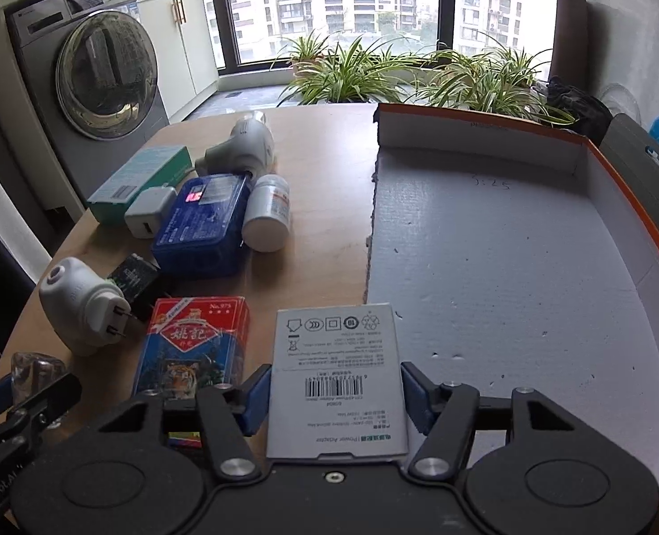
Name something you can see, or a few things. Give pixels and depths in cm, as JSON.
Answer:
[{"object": "red-and-blue card pack", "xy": [194, 344], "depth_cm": 15.9}, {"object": "white pill bottle", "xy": [268, 213], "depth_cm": 20.8}, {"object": "blue tin", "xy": [203, 224], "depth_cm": 20.3}, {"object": "white power-adapter box", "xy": [337, 380], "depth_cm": 12.0}, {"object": "white charger", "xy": [148, 213], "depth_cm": 23.1}, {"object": "wooden table", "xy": [328, 210], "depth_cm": 25.2}]

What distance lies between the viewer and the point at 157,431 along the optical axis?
6.4 cm

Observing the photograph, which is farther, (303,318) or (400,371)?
(303,318)

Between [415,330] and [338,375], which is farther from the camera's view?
[415,330]

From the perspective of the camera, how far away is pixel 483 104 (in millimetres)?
812

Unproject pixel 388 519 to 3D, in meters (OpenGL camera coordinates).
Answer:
(0.009, -0.039, -0.040)

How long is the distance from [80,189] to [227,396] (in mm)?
1074

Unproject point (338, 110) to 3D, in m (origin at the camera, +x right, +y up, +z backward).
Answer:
(0.010, 0.202, -0.394)

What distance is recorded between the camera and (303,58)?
131.4 cm

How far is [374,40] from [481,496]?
6.240 feet

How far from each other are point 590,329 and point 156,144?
0.508 meters

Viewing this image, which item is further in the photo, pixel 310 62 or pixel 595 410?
pixel 310 62

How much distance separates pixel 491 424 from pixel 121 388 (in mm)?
191

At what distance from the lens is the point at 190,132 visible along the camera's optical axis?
0.400 metres

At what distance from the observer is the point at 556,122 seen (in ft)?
2.954

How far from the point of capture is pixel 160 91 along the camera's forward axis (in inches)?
45.03

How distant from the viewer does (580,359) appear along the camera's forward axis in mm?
149

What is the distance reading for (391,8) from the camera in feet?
4.294
